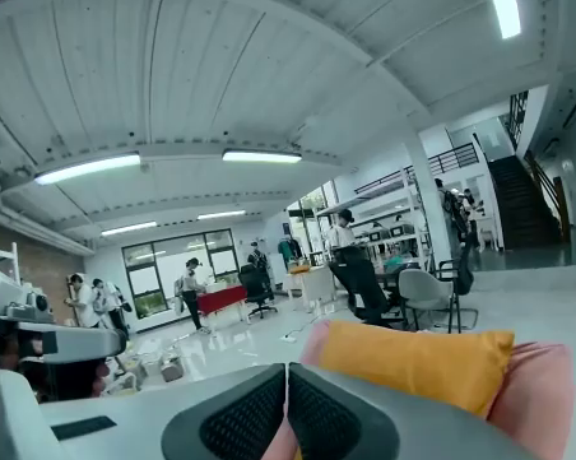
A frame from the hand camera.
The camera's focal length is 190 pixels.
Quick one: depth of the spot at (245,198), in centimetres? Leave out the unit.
473.6

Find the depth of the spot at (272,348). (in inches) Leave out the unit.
85.9

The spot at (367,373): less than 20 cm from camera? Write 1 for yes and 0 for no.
0

